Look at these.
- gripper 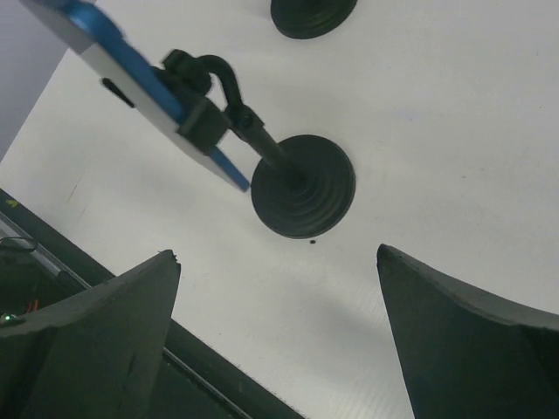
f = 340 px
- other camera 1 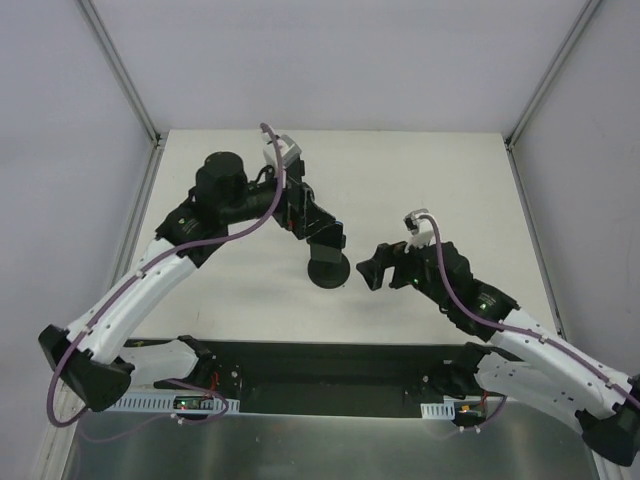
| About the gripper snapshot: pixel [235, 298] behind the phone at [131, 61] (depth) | 9 inches |
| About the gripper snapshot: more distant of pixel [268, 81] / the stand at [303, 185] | Pixel [268, 81] |
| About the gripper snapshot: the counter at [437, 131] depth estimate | 13 inches |
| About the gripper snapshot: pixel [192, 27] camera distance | 19 inches |
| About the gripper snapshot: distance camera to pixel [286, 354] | 13 inches |
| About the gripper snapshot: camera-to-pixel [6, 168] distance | 22 inches |
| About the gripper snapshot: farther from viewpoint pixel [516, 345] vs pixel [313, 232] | Pixel [313, 232] |
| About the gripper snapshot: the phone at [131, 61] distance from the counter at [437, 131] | 12 inches |
